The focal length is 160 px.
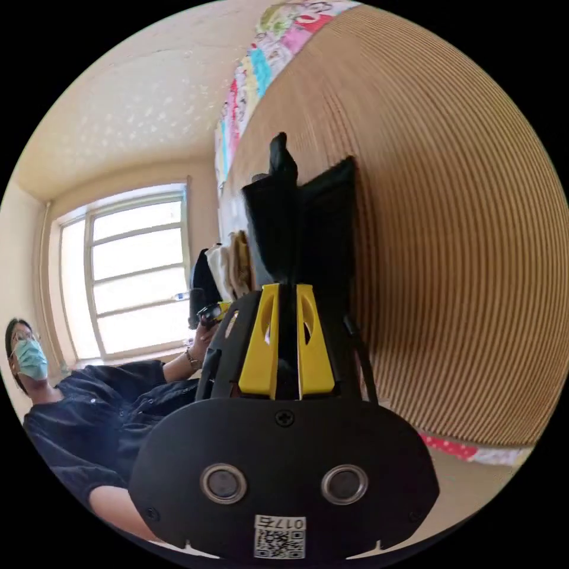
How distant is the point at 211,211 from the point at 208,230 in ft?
0.676

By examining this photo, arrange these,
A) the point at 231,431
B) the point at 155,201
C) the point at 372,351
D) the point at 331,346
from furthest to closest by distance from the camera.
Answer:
the point at 155,201, the point at 372,351, the point at 331,346, the point at 231,431

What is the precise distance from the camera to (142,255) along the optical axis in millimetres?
1482

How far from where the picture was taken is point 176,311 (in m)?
1.701

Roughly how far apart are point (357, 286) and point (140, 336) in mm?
2415

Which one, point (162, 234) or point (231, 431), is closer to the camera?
point (231, 431)

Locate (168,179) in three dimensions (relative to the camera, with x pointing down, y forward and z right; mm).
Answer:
(-1205, 1276, -1251)

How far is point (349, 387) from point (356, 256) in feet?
0.591

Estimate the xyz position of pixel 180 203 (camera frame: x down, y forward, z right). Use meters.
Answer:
(-1.056, 1.602, -1.249)

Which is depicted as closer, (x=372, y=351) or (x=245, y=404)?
(x=245, y=404)

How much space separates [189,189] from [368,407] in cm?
203.5

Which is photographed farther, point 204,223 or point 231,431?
point 204,223

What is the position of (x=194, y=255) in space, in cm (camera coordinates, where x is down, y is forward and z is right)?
(-37.0, 154.6, -93.3)

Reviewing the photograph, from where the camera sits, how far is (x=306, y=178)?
24.5cm

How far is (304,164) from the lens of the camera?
0.788 feet

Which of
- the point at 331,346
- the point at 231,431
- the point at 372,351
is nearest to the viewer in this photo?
the point at 231,431

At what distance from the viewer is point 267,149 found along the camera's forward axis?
0.345 m

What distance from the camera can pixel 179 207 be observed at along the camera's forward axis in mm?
1606

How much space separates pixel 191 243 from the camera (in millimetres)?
1513

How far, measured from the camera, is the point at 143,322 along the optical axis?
5.181ft

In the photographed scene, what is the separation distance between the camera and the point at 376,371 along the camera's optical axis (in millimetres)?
195

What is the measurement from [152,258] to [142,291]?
415mm

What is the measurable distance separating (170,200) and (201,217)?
0.595 metres
